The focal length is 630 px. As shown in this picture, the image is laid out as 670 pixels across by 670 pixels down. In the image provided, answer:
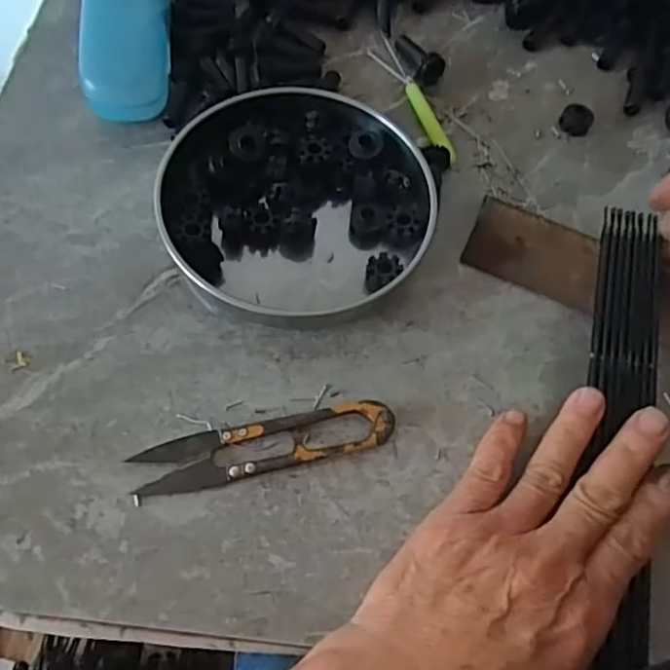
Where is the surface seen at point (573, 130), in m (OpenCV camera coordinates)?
(0.149, -0.128, 0.394)

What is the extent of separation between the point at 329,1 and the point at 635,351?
0.978 feet

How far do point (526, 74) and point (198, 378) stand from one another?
0.295 meters

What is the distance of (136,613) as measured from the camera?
256 millimetres

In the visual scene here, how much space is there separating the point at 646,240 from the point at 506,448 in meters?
0.134

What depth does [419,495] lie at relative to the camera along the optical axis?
0.286 meters

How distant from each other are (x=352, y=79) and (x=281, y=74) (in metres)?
0.047

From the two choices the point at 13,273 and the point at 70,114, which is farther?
the point at 70,114

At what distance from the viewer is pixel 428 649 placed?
8.86 inches

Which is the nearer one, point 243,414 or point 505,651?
point 505,651

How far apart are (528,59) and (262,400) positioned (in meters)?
0.299

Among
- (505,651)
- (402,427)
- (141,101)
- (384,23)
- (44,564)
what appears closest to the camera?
(505,651)

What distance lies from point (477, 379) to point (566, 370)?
0.154 ft

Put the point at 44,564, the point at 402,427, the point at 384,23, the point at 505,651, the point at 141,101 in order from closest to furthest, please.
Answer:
the point at 505,651 → the point at 44,564 → the point at 402,427 → the point at 141,101 → the point at 384,23

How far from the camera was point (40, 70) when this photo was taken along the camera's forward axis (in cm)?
38.9

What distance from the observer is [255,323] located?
0.317 meters

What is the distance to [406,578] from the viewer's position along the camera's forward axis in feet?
0.813

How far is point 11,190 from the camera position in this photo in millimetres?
340

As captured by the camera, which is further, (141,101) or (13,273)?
(141,101)

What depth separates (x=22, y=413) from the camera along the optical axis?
11.35 inches

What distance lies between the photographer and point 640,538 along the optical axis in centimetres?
25.5

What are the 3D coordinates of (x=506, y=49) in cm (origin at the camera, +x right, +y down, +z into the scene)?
(11.6, -19.3, 42.5)

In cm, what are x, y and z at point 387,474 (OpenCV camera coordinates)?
(2.4, 6.4, 28.9)
